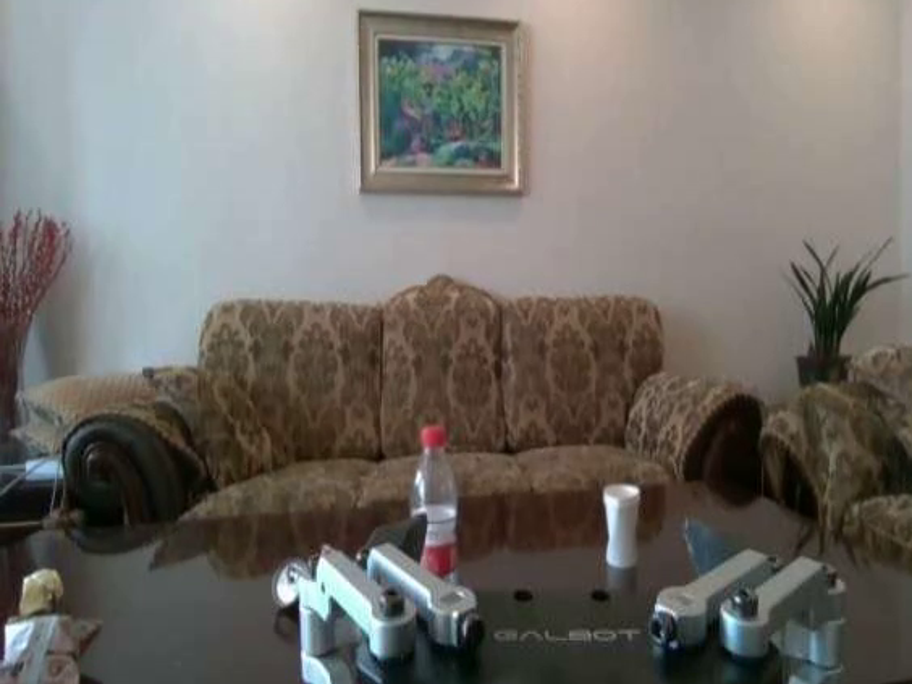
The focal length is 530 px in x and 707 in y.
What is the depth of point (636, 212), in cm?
275.0
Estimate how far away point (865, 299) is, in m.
2.953
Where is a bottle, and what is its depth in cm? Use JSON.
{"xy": [432, 495], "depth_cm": 71.9}
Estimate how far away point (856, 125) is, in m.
2.926
